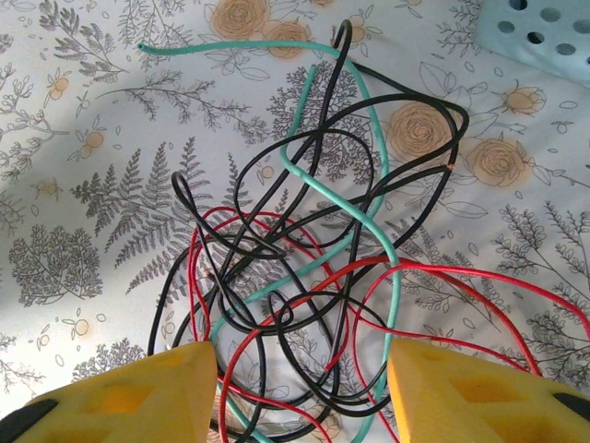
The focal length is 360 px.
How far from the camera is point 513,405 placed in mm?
60

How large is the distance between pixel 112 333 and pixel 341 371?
133mm

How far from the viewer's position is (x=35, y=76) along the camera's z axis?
10.41 inches

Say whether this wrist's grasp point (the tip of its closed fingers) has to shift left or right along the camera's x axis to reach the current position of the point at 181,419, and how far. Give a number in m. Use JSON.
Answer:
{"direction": "left", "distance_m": 0.024}

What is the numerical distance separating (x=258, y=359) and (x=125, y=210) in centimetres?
12.3

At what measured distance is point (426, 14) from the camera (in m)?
0.216

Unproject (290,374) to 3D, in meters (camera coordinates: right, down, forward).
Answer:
(-0.004, 0.079, 0.185)

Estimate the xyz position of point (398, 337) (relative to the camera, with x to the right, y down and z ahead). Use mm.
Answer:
(51, 58, 181)

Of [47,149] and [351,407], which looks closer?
[351,407]

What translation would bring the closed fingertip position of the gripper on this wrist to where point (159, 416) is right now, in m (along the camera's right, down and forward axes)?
(-0.024, -0.003, -0.033)

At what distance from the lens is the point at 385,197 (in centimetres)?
19.6

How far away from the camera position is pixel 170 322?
20.3 cm

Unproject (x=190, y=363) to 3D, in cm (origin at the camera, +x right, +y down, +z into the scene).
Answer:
(-2.3, 3.1, 7.7)

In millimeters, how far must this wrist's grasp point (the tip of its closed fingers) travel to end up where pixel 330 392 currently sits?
98

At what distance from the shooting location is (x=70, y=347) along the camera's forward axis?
211 mm

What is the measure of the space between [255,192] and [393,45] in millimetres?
121

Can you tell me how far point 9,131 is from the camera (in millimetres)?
257

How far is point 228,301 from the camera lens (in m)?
0.196

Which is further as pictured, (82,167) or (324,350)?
(82,167)

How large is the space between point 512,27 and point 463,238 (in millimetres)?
109

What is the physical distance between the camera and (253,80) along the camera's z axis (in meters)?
0.228

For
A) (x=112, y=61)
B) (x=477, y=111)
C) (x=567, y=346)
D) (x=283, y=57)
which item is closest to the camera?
(x=567, y=346)

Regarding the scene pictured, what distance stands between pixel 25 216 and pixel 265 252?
170 millimetres

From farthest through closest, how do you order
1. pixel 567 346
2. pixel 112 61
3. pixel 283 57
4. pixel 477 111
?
pixel 112 61, pixel 283 57, pixel 477 111, pixel 567 346

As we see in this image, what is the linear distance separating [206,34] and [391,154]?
151 mm

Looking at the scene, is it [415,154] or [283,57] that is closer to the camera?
[415,154]

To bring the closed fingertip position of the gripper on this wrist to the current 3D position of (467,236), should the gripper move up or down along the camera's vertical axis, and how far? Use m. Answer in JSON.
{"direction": "up", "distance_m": 0.028}
